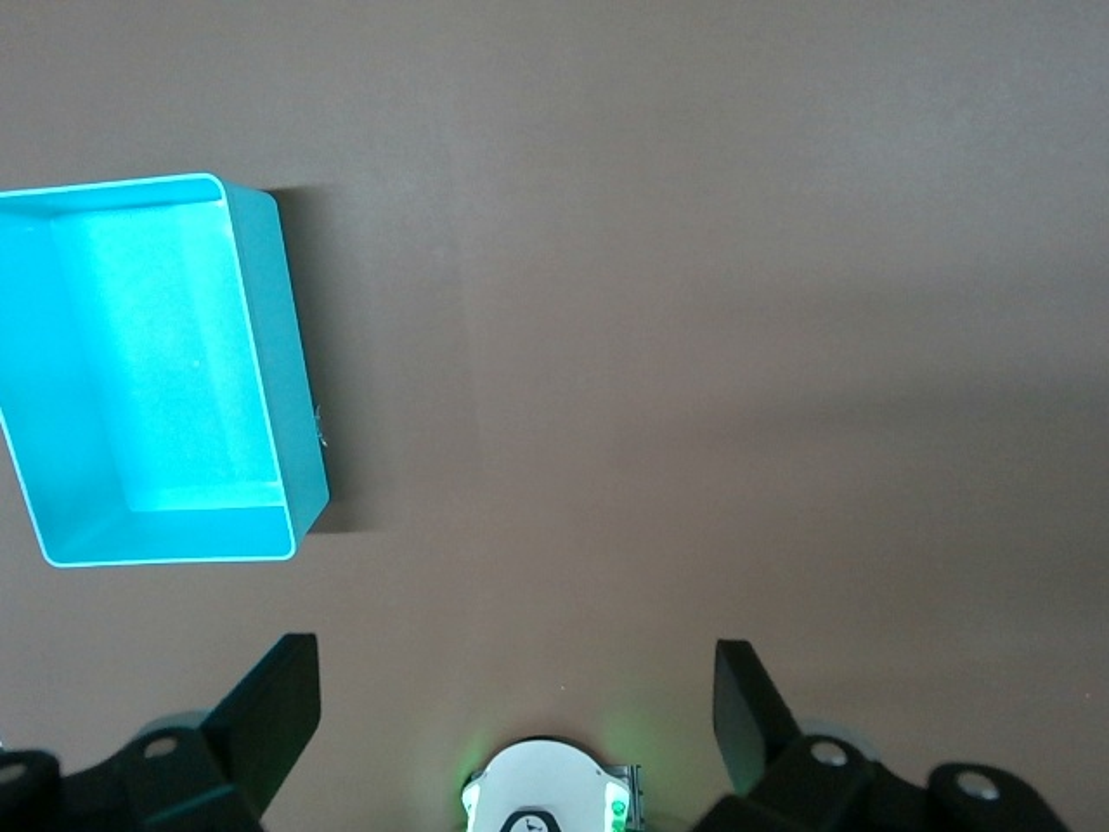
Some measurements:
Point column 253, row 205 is 0.045 m above the table.
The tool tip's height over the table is 0.477 m.
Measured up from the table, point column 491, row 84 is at 0.000 m.
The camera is 0.616 m above the table.
